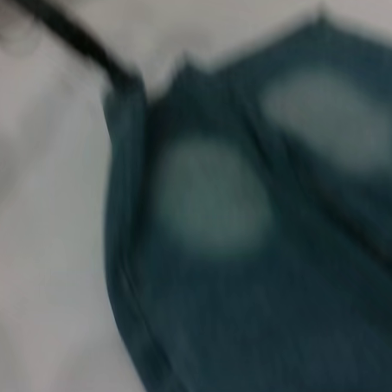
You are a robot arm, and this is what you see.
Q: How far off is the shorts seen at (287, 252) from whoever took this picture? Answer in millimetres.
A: 367
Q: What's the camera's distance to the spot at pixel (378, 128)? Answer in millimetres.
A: 402
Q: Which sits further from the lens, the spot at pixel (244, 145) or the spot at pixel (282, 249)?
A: spot at pixel (244, 145)
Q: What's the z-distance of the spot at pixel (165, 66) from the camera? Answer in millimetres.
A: 556
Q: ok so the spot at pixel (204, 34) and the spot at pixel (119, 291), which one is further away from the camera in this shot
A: spot at pixel (204, 34)
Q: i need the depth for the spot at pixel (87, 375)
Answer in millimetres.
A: 355
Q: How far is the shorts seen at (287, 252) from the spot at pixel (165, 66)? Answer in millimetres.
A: 276
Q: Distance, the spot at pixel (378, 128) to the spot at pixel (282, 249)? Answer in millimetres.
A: 123
